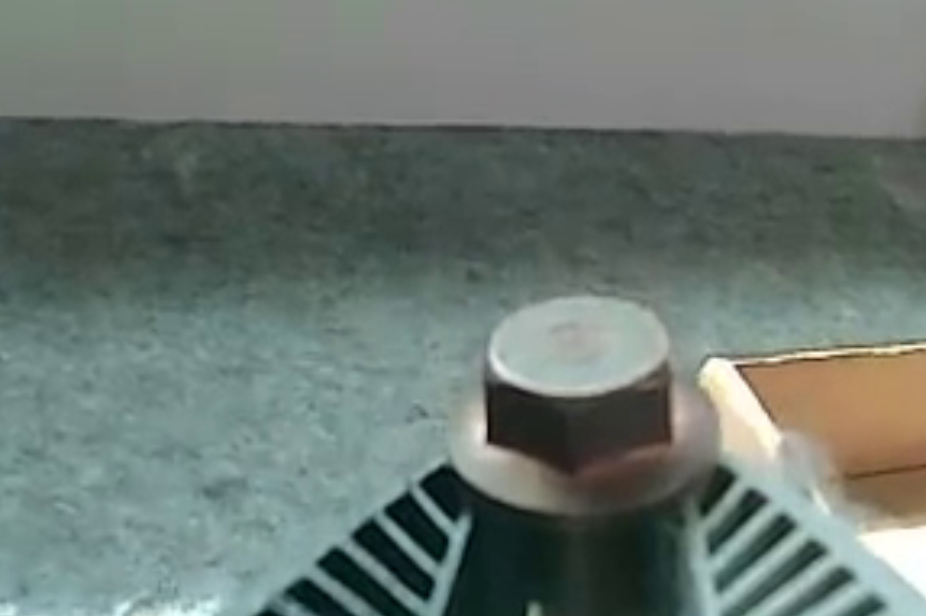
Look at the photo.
Operator: need width of the bolt
In m, please.
Robot: About 0.015 meters
